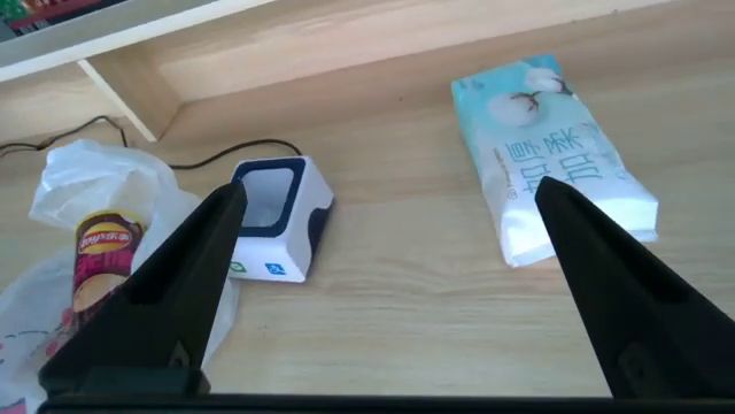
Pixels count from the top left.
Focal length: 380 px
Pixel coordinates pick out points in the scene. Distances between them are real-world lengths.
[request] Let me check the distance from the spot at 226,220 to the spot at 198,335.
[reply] Just about 3.1 centimeters.
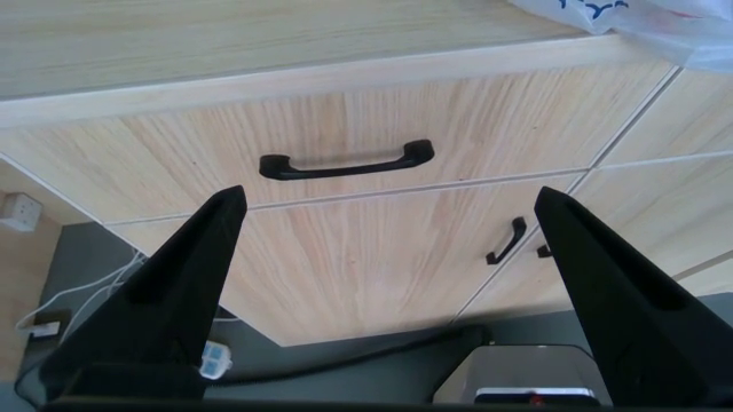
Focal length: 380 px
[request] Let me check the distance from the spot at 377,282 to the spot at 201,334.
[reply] Just about 47.8 centimeters.
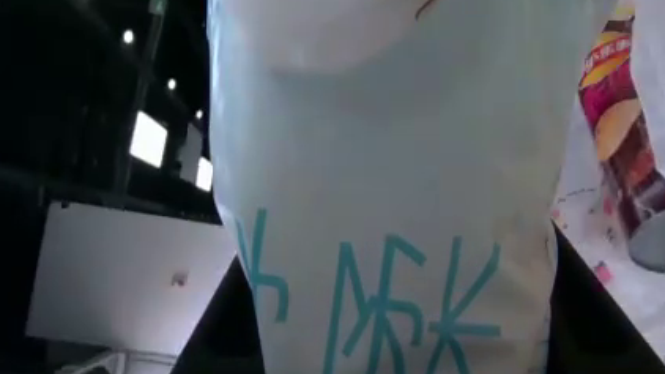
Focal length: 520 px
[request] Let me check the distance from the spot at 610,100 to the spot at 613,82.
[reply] Just about 1.3 centimeters.
